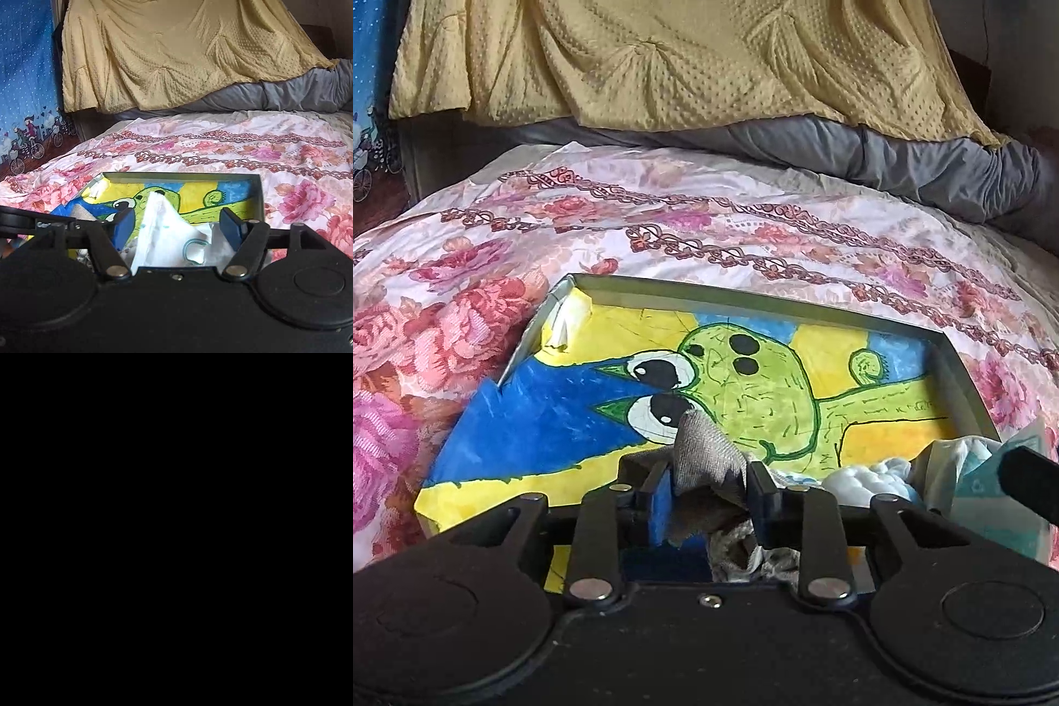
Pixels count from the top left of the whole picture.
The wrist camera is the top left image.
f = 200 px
Query: If you measured from the camera, would the spot at pixel [124, 114] or the spot at pixel [219, 196] be closer?
Result: spot at pixel [219, 196]
Query: how far the spot at pixel [194, 13] from the spot at pixel [124, 114]
Report lengths in centimetres. Leave out the unit.
Result: 88.3
Query: Distance from camera: which is greater, the spot at pixel [216, 108] or the spot at pixel [111, 98]?
Result: spot at pixel [111, 98]
Query: Is the spot at pixel [158, 114] nearer the camera than the spot at pixel [261, 236], or is it the reverse?
Result: spot at pixel [261, 236]
Query: What's the camera's distance to the spot at pixel [194, 13]? Report lengths in centimetres. Leave out the unit.
Result: 107.8
